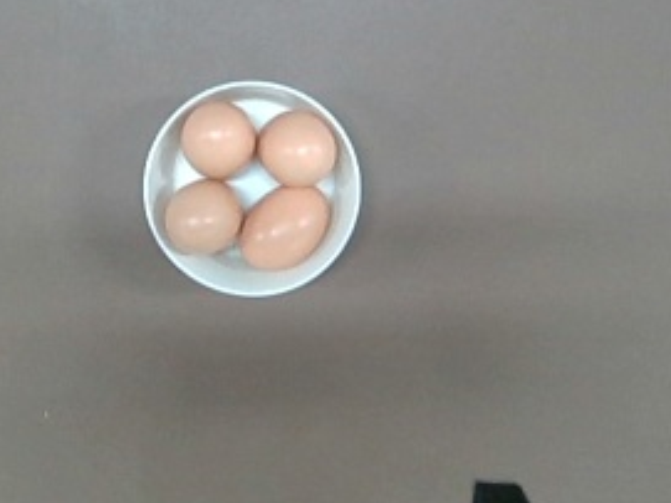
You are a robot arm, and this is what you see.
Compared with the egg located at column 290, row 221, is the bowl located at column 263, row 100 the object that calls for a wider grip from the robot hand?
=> yes
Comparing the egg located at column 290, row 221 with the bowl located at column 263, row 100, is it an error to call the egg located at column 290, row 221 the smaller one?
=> no
